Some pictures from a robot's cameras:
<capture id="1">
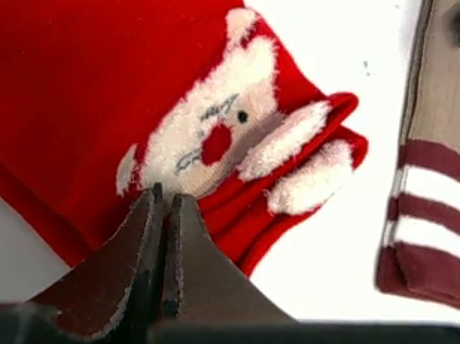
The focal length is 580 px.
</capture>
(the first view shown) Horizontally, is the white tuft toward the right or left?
right

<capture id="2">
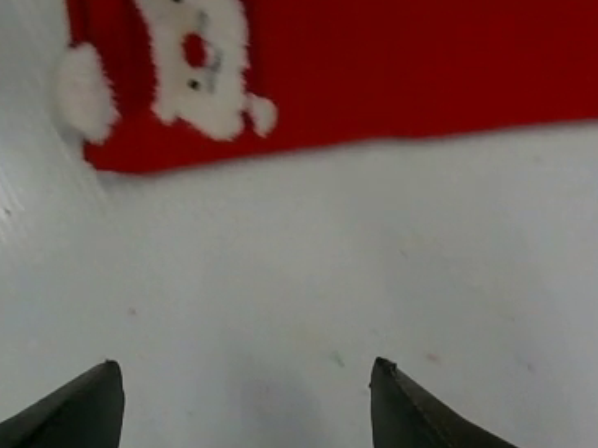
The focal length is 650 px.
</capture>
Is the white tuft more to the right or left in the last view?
left

